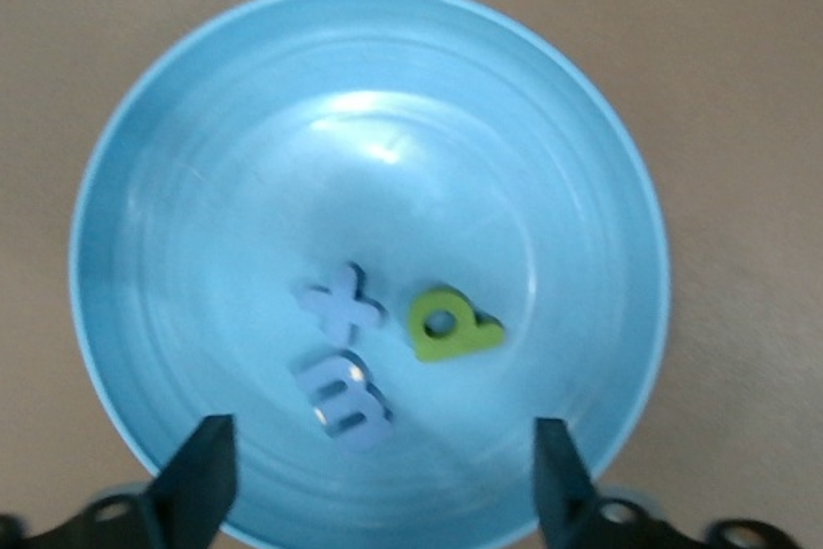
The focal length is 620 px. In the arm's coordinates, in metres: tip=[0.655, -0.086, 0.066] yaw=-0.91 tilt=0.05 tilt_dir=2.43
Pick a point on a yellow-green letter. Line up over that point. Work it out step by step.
Yellow-green letter: at (454, 328)
Spot straight below the gripper: (402, 379)
Offset right in the image ~ 0.020 m
Offset up in the image ~ 0.020 m
Image right, in the arm's axes = (cos(yaw), sin(yaw)) = (cos(-0.91), sin(-0.91)) = (0.614, -0.790)
Image up, in the arm's axes = (-sin(yaw), cos(yaw)) = (0.790, 0.614)
Move = offset right * image right + offset up * image up = 0.020 * (0.614, -0.790) + 0.020 * (0.790, 0.614) = (0.028, -0.004) m
Goal = tip + move = (0.655, -0.086) + (0.028, -0.004) = (0.683, -0.090) m
Length of the move = sqrt(0.028**2 + (-0.004)**2) = 0.028 m
Lined up before the move (within 0.02 m)? 0.028 >= 0.02, so no
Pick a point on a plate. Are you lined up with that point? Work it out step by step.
Plate: at (369, 5)
Spot straight below the gripper: (402, 379)
Offset right in the image ~ -0.006 m
Offset up in the image ~ 0.130 m
Image right, in the arm's axes = (cos(yaw), sin(yaw)) = (cos(-0.91), sin(-0.91)) = (0.614, -0.790)
Image up, in the arm's axes = (-sin(yaw), cos(yaw)) = (0.790, 0.614)
Move = offset right * image right + offset up * image up = -0.006 * (0.614, -0.790) + 0.130 * (0.790, 0.614) = (0.099, 0.085) m
Goal = tip + move = (0.655, -0.086) + (0.099, 0.085) = (0.754, -0.001) m
Length of the move = sqrt(0.099**2 + 0.085**2) = 0.130 m
Lined up (within 0.02 m)? 0.130 >= 0.02, so no
